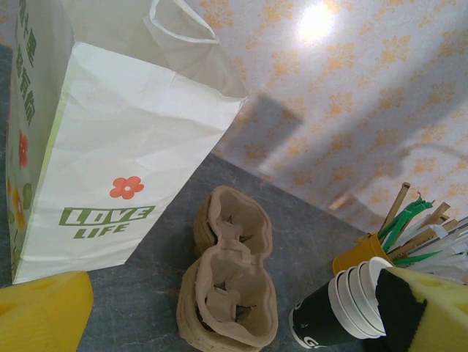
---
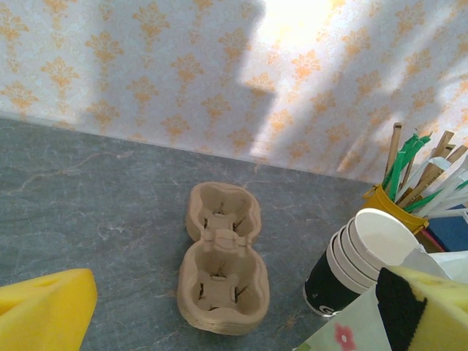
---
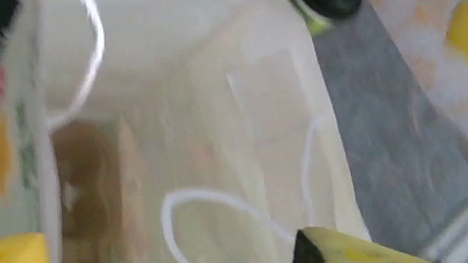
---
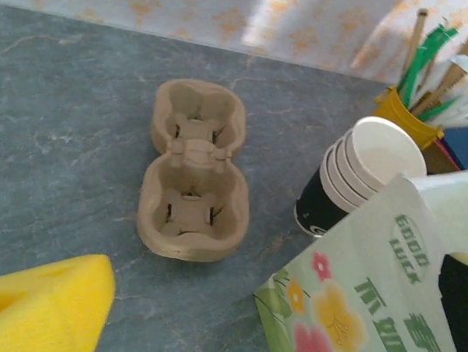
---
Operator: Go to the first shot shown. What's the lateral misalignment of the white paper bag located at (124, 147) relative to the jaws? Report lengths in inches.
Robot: 2.8 left
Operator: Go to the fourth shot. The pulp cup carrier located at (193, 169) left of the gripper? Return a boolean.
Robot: true
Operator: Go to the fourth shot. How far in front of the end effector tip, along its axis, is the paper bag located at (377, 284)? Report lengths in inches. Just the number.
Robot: 3.2
